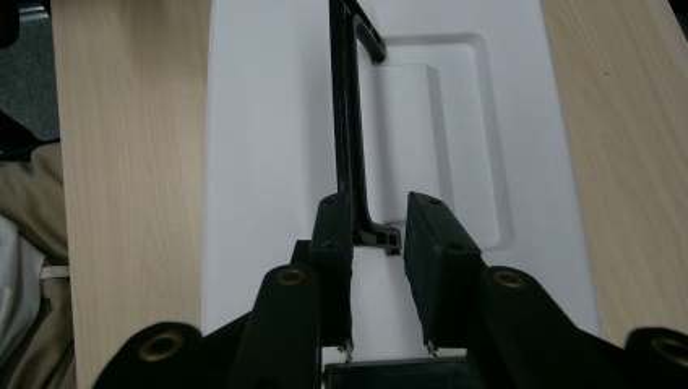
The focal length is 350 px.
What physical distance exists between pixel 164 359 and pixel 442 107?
15.6 centimetres

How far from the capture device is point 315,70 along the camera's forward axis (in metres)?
0.171

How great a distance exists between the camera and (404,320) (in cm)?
15.1

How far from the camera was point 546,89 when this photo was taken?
0.171 meters

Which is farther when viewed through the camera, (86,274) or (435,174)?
(86,274)

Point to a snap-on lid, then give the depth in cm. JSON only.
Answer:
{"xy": [268, 162], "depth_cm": 16.2}

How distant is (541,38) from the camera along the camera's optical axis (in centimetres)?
17.6

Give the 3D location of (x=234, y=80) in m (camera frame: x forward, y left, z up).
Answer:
(0.171, 0.053, 0.055)

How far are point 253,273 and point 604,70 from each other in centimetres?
37.2

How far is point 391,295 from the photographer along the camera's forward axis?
0.152 metres

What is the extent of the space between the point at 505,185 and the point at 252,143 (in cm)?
11.9

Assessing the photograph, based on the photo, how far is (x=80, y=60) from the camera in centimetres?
34.0

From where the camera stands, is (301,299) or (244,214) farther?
(244,214)

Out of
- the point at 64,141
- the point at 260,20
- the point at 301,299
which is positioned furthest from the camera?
the point at 64,141

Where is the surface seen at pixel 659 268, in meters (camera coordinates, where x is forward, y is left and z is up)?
(0.298, -0.269, -0.063)

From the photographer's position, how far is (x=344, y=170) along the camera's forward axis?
0.107 m

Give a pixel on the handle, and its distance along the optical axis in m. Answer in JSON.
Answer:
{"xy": [344, 122], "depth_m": 0.107}

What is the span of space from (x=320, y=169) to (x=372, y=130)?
31mm

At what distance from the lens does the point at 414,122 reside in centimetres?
16.8
